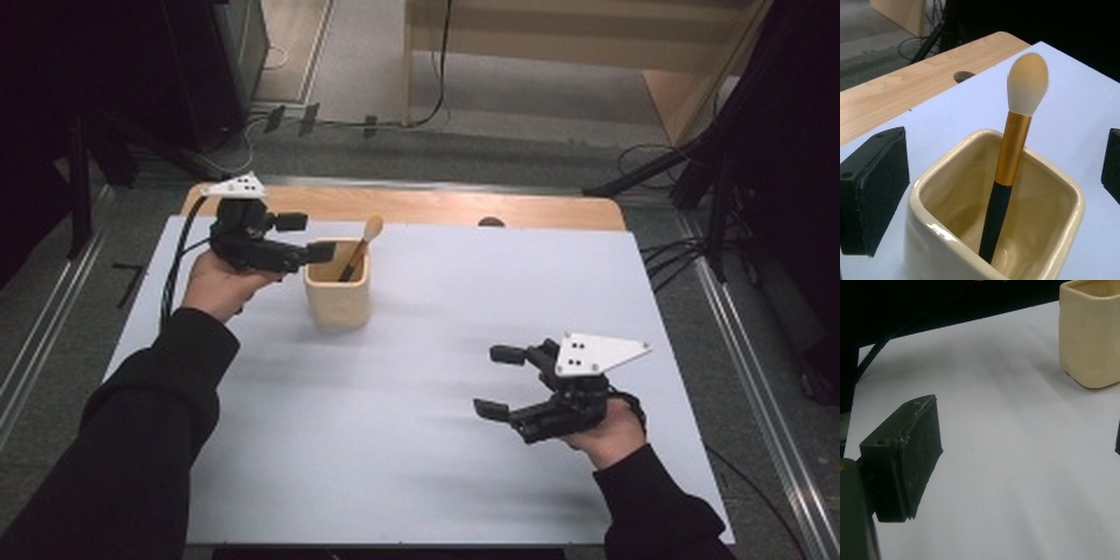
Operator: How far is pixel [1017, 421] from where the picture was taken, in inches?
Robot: Approximately 11.4 in.
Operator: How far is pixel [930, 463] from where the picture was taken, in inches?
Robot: Approximately 3.9 in.
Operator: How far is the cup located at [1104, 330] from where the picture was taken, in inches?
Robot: Approximately 9.8 in.
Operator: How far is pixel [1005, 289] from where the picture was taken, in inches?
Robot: Approximately 22.6 in.
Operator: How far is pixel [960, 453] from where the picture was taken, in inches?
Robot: Approximately 10.6 in.
